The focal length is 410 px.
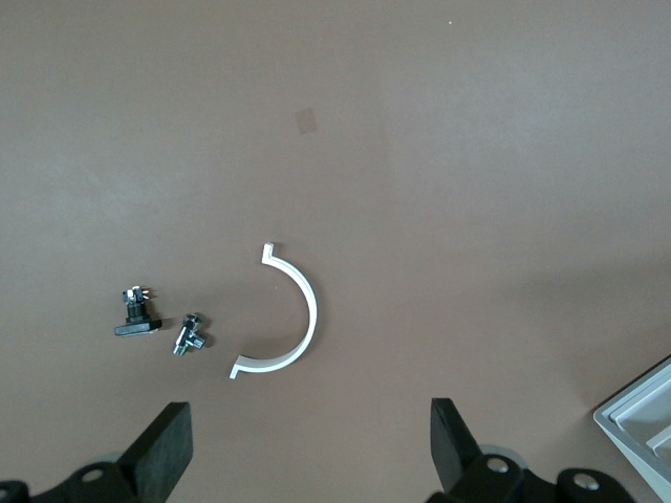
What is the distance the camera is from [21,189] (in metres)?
0.548

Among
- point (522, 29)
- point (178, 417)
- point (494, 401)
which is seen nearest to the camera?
point (178, 417)

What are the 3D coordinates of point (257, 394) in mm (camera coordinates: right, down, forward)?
(-116, 198, 580)

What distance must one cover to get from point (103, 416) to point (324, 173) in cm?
48.0

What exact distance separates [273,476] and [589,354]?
484 millimetres

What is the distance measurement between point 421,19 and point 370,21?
0.064 m

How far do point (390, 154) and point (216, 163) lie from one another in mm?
229

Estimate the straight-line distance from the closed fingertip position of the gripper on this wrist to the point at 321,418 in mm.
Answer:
452

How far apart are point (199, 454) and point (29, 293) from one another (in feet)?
1.097

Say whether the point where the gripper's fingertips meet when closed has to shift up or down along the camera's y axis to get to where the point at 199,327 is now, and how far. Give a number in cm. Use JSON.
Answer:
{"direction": "down", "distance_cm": 3.8}

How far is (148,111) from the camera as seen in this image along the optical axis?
528 millimetres

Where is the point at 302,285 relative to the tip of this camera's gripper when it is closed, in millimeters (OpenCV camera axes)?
(-38, -23, 375)

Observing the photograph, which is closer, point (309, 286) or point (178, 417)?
point (178, 417)

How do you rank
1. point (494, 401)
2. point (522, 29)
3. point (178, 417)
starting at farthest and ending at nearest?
point (494, 401)
point (522, 29)
point (178, 417)

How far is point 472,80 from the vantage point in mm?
509

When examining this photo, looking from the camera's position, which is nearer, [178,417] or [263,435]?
[178,417]

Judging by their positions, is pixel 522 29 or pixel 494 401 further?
pixel 494 401

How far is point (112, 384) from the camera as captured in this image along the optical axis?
0.585 metres

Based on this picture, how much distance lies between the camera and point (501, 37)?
1.641 ft

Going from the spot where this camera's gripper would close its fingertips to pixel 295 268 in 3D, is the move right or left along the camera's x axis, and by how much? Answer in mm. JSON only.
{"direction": "left", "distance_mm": 48}

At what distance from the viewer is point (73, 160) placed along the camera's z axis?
54.1 centimetres

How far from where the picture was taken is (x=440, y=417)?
0.134m

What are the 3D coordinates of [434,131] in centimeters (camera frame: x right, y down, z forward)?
(12.3, -16.0, 52.0)

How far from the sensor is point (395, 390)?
22.52 inches

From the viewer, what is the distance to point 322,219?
54.1cm

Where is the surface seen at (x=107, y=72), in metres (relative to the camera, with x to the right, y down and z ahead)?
(-0.300, -0.238, 0.522)

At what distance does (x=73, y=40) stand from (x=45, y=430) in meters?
0.551
